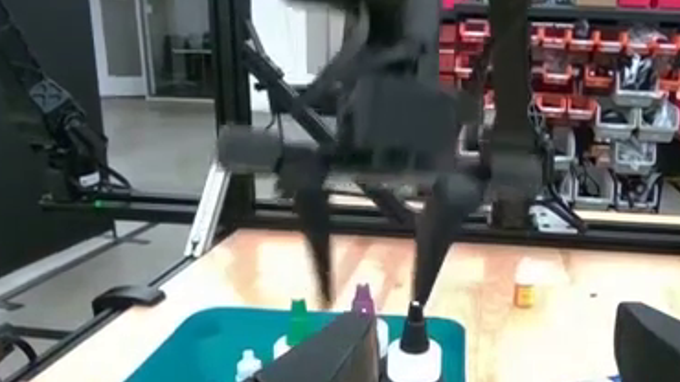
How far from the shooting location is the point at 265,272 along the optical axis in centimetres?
68.2

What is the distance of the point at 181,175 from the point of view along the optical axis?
131.72 inches

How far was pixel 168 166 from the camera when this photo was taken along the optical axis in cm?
353.8

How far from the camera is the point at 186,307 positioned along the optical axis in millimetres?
597

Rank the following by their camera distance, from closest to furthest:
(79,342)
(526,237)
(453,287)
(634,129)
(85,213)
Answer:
(79,342)
(453,287)
(526,237)
(85,213)
(634,129)

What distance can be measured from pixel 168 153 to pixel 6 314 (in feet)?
4.961

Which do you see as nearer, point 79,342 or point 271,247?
point 79,342

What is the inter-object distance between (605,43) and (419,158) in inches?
81.36

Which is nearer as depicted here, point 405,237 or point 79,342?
point 79,342

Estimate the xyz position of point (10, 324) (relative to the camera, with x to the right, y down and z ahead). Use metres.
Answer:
(-1.249, 0.519, 2.499)

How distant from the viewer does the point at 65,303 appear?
2.656 metres

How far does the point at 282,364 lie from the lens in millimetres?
79

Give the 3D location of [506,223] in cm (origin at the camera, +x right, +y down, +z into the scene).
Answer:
(21.8, 4.2, 75.6)

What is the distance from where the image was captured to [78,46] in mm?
3258

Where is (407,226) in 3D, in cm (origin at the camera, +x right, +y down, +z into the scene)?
(9.1, 4.8, 79.3)

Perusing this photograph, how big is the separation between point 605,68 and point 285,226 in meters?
1.777

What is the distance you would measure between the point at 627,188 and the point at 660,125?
0.927 feet

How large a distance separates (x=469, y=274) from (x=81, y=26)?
3120 mm

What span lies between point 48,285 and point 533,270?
2.688m

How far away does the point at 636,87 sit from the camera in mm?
2100

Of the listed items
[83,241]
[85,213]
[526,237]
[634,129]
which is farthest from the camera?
[83,241]

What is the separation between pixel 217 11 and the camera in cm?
77.3

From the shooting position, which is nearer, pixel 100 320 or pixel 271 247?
pixel 100 320
